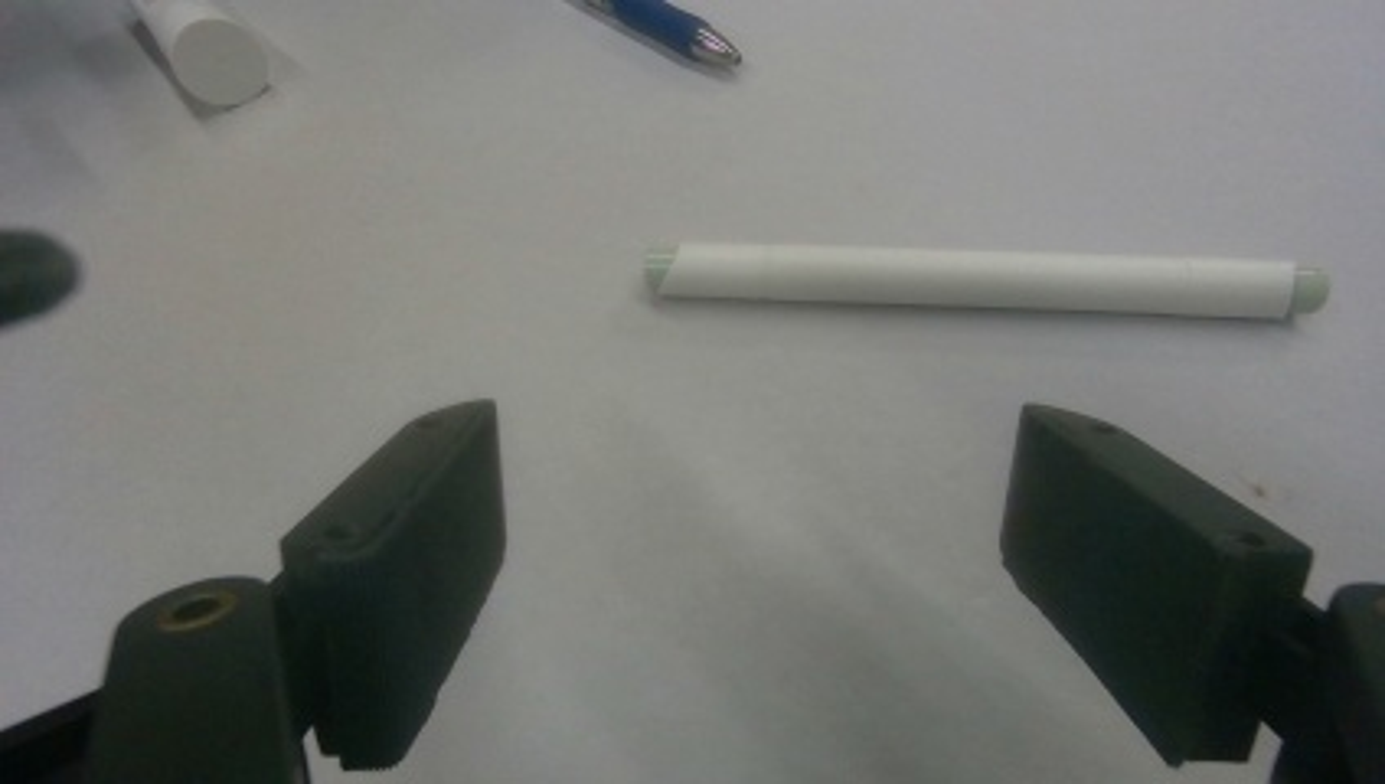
[request] What's the overall length of the white marker, in cm? Leave out the unit.
[reply] 14.6
[request] Looking at the white marker, how wide is it, in cm? Leave out the unit.
[reply] 1.2
